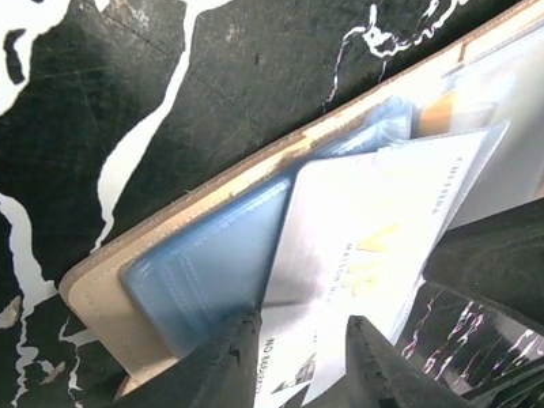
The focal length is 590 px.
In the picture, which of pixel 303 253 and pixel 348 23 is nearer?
pixel 348 23

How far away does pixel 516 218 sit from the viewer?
0.174 metres

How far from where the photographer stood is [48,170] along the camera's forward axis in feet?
0.319

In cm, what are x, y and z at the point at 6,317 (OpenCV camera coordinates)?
(-4.9, 2.1, 11.0)

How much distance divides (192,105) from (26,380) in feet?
0.224

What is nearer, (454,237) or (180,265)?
(180,265)

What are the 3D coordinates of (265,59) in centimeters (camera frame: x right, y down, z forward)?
(-0.1, -2.6, 11.0)

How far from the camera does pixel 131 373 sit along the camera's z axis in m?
0.138

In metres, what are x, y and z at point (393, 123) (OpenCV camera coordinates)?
(0.029, -0.019, 0.137)

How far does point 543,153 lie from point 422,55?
0.279ft

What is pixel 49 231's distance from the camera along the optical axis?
105mm

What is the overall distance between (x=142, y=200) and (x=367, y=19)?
57mm

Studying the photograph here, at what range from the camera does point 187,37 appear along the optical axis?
9.8 centimetres

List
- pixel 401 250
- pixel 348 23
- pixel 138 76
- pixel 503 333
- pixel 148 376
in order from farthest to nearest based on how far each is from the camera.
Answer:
pixel 503 333 > pixel 401 250 > pixel 148 376 > pixel 348 23 > pixel 138 76

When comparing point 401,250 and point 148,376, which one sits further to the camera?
point 401,250

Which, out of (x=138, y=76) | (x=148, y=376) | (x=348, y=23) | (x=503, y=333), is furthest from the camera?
(x=503, y=333)

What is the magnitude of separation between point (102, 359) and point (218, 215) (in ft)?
0.147

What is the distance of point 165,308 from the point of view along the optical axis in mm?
129

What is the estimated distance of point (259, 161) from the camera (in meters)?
0.122

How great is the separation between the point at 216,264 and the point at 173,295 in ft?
0.038

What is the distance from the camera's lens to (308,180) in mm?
128

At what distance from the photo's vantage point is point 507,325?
13.52 inches

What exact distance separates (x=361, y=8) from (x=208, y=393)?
7.7 centimetres
